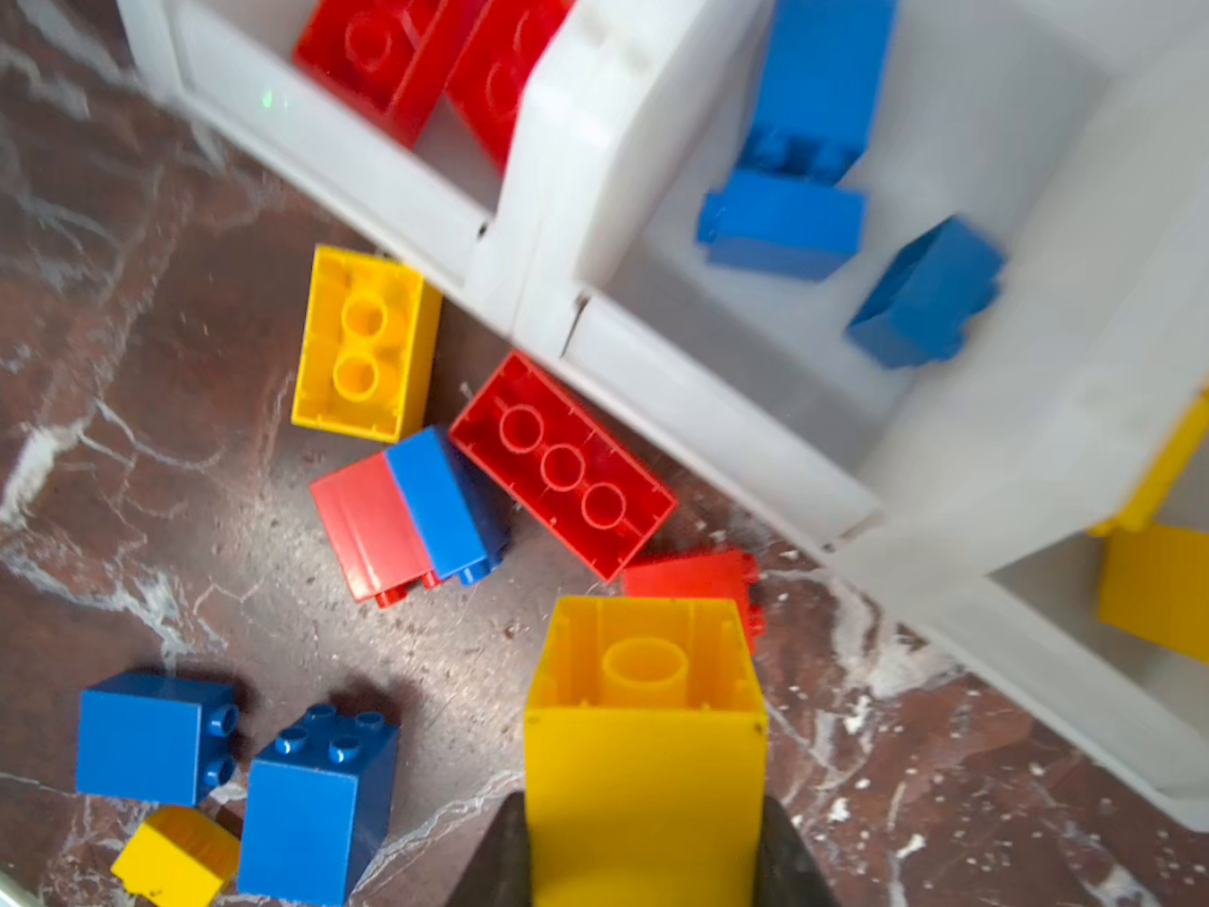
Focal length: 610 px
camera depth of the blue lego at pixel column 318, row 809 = 7 in
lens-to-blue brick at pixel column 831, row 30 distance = 6 in
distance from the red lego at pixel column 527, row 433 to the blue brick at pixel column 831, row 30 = 5 in
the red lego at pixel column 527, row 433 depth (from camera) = 7 in
